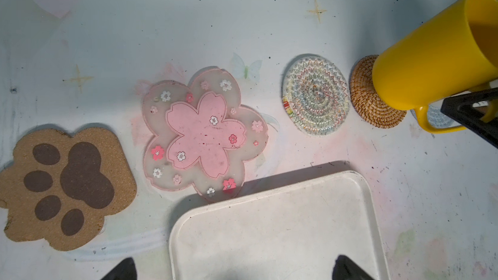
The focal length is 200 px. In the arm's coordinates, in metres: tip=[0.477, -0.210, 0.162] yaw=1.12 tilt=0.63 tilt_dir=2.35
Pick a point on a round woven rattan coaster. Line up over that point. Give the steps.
Round woven rattan coaster: pixel (368, 98)
Going straight down, the gripper lands at: (202, 211)
Gap right in the image ≈ 0.243 m
Gap up in the image ≈ 0.143 m
Image right, in the arm's axes = (cos(yaw), sin(yaw)) = (cos(1.12), sin(1.12)) = (0.436, 0.900)
Image up, in the arm's axes = (-sin(yaw), cos(yaw)) = (-0.900, 0.436)
Move = gap right * image right + gap up * image up = 0.243 * (0.436, 0.900) + 0.143 * (-0.900, 0.436) = (-0.023, 0.281) m
New position = tip + move = (0.477, -0.210) + (-0.023, 0.281) = (0.454, 0.071) m
Length of the move = sqrt((-0.023)^2 + 0.281^2) = 0.282 m
Lined up before moving (within 0.02 m)? 0.282 >= 0.02, so no
